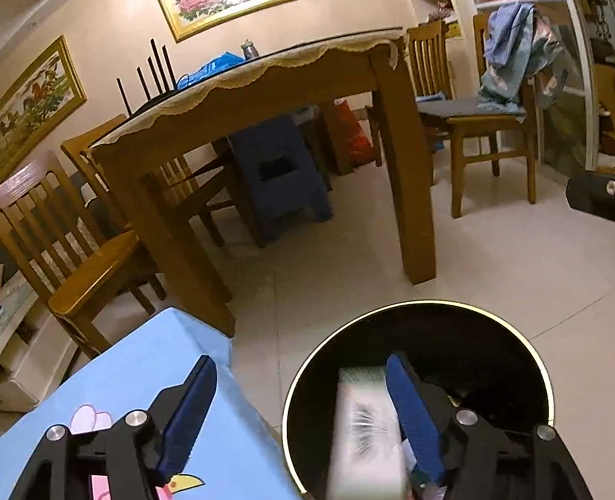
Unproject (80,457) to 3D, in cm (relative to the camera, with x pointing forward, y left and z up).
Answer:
(4.7, 6.1, -5.3)

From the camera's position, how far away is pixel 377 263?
1.12 m

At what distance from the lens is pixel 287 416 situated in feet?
0.79

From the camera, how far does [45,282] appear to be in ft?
2.75

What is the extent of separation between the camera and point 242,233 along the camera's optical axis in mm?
1714

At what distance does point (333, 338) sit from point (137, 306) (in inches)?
56.94

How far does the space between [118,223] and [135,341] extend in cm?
104.5

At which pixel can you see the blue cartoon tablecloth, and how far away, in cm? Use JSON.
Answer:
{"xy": [127, 386], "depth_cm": 28.4}

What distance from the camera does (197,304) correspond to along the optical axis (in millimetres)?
918

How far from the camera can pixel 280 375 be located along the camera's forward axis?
820 millimetres

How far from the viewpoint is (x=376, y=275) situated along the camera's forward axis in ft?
3.51

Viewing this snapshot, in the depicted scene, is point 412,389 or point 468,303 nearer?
point 412,389

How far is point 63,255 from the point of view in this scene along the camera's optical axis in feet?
3.08

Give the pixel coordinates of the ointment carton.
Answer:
(365, 439)

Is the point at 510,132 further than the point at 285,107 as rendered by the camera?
Yes

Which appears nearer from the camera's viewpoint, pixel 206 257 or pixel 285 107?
pixel 285 107

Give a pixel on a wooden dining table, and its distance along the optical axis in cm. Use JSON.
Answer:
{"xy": [249, 94], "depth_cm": 62.3}

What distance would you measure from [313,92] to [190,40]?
1835 mm

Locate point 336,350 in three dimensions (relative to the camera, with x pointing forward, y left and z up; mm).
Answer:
(310, -32, -109)

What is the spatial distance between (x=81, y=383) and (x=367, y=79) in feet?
2.71

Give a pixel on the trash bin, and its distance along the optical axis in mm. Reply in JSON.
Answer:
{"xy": [540, 376], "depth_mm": 188}
